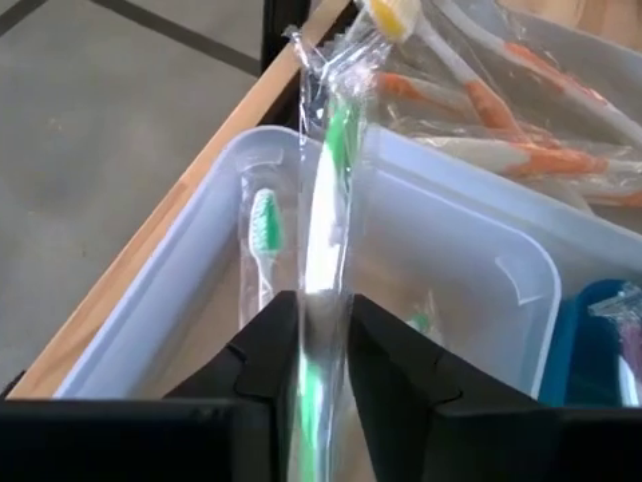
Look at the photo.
Estimate the camera's range to the white bin at <442, 255>. (Unit: inches) Its depth is about 7.1 in.
Need depth of the spot at <162, 172> from the camera. (Unit: inches) I'd say 48.2 in.
Need depth of the spot at <147, 354> from the camera. (Unit: inches) Its depth is about 6.0 in.
What's the straight distance from the spot at <256, 42> over to the white bin at <442, 255>? (Unit: inches) About 60.5 in, straight-line.
Report the depth value at the spot at <405, 396>. (Unit: inches) Around 2.7 in.
Say the depth of the spot at <256, 42>. (Unit: inches) The camera is 59.7 in from the spot at <256, 42>.
